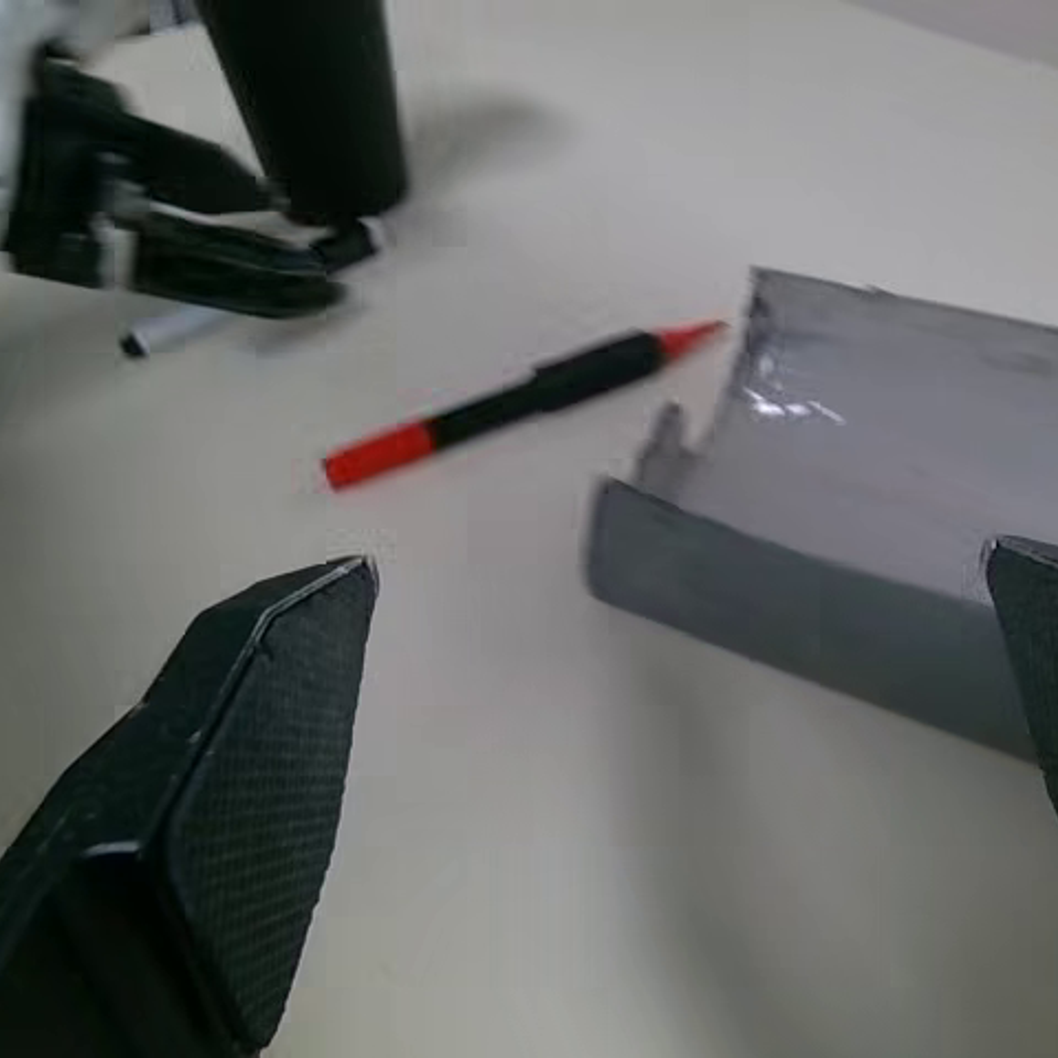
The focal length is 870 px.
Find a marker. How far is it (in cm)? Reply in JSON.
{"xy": [560, 384], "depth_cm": 27.1}
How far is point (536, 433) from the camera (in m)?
0.264
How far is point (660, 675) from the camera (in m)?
0.199
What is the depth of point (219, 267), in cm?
27.8
